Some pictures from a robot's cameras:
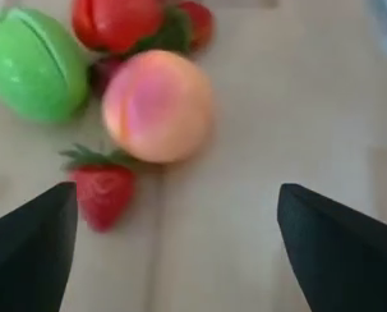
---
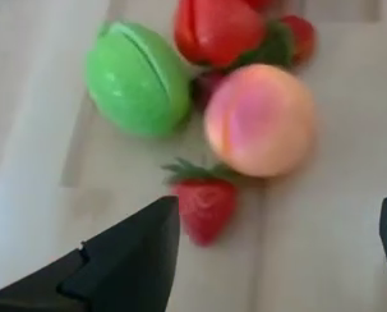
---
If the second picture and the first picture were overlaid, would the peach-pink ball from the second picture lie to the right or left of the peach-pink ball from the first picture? right
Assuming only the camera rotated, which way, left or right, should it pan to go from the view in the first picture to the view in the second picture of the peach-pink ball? left
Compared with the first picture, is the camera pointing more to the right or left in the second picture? left
